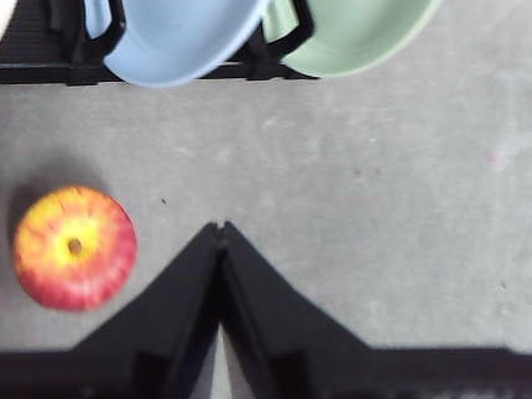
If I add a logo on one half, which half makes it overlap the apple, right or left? Left.
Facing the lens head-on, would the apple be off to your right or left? Right.
